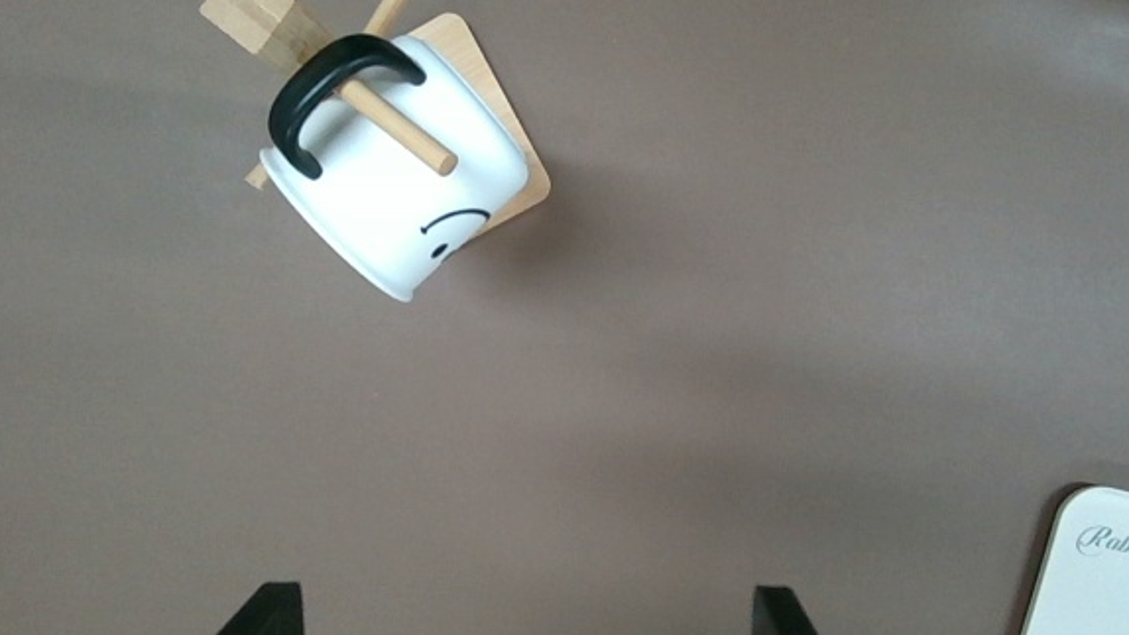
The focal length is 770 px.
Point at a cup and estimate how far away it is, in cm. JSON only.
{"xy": [384, 211], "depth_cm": 31.6}
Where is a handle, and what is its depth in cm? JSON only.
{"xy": [355, 54], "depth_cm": 28.5}
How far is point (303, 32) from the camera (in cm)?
28.7
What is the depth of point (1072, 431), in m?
0.636
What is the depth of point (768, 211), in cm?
61.6
